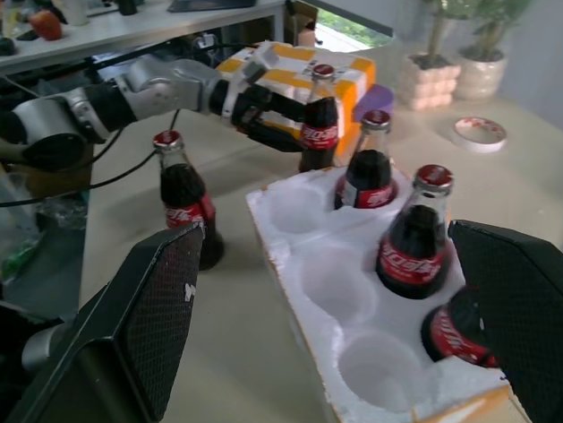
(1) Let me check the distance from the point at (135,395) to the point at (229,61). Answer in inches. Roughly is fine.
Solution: ~25 in.
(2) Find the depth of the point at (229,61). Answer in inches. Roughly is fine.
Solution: ~24 in.
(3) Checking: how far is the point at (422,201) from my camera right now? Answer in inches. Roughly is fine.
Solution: ~11 in.
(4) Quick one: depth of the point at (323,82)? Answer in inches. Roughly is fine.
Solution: ~17 in.
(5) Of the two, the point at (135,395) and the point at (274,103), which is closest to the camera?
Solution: The point at (135,395).
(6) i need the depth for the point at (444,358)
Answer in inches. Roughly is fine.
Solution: ~10 in.
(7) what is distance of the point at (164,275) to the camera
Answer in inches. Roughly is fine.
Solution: ~3 in.
